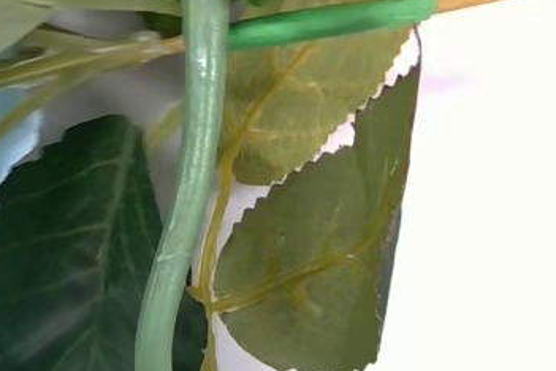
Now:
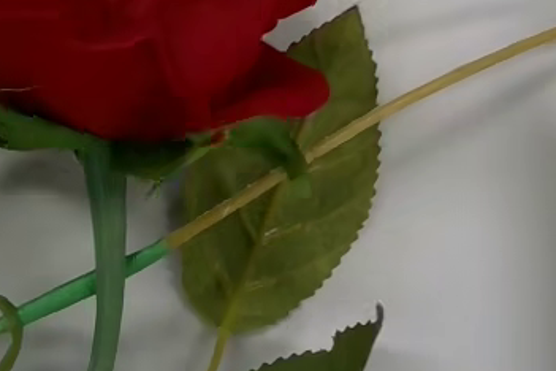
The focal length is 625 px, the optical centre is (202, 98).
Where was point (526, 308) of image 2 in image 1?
out of view
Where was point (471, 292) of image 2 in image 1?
out of view
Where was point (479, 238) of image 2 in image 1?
out of view
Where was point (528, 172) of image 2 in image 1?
out of view
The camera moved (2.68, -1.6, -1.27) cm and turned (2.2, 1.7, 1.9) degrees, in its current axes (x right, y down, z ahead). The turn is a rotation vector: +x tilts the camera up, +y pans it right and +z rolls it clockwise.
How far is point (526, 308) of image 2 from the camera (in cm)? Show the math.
Same point in image 1: out of view, so can't triangulate
Estimated depth ~ 14.6 cm
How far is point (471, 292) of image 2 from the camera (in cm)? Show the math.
Same point in image 1: out of view, so can't triangulate
Estimated depth ~ 14.6 cm
